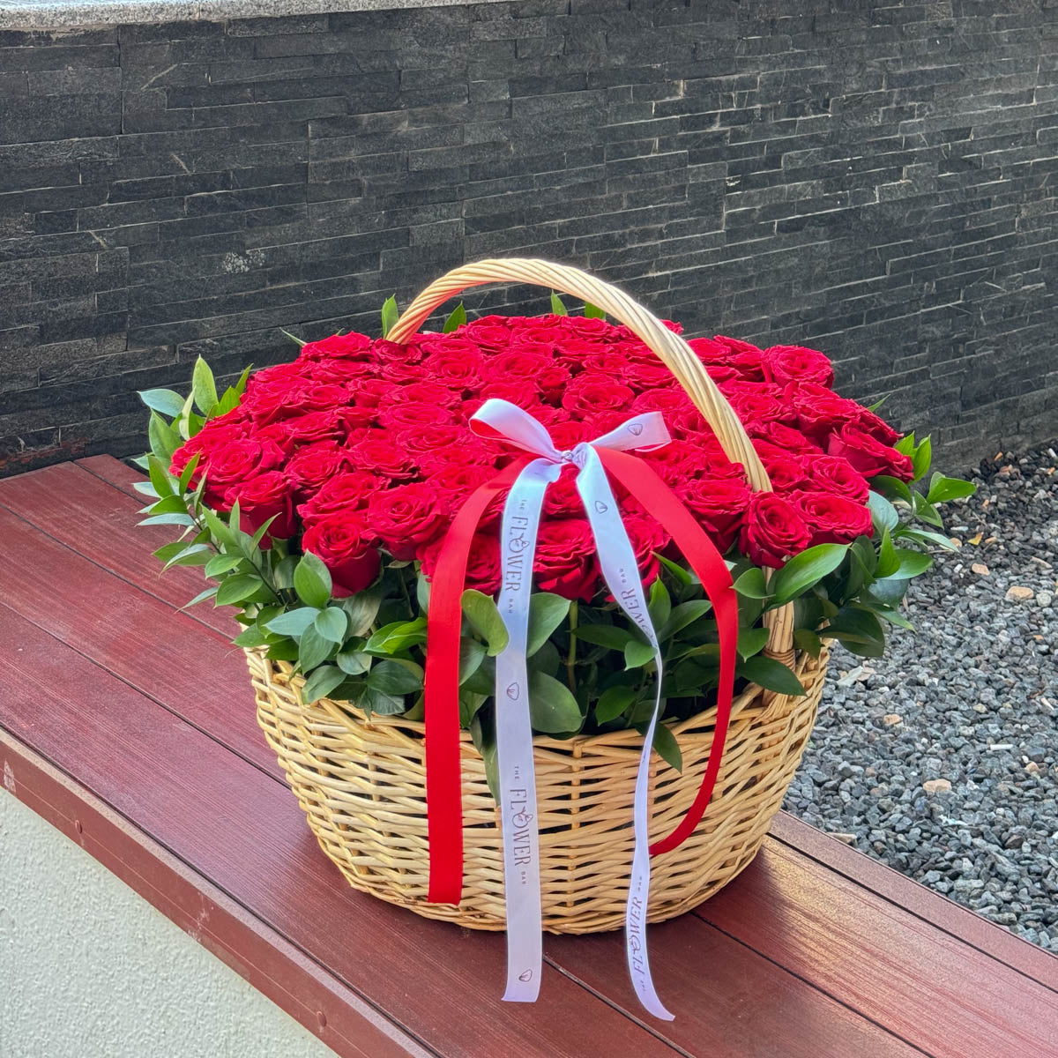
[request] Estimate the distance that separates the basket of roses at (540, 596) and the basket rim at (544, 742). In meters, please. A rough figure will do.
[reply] 0.1 meters
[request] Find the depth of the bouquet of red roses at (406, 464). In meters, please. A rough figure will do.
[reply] 1.5 meters
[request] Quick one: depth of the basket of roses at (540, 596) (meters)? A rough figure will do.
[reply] 1.4 meters
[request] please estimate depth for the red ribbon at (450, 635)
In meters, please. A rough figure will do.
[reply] 1.4 meters
